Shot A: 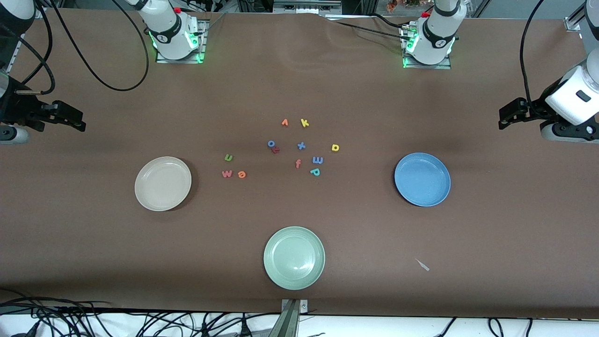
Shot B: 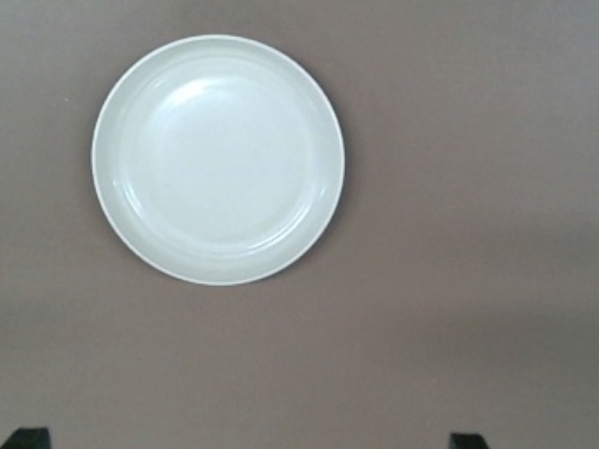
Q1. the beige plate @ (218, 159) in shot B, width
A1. 20.0 centimetres

